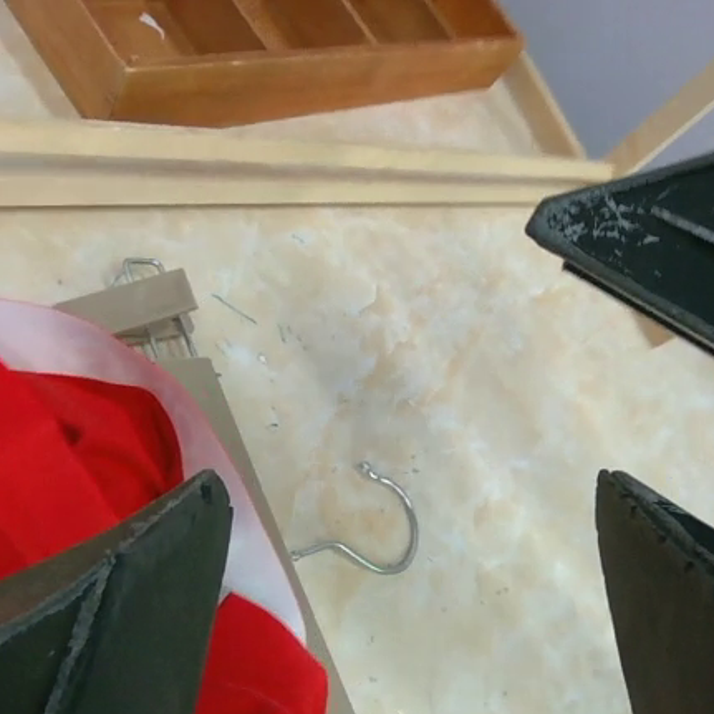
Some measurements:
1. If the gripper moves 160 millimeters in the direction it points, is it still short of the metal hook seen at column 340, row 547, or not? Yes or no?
No.
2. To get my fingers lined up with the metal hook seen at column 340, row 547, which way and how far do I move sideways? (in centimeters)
3.2 to the left
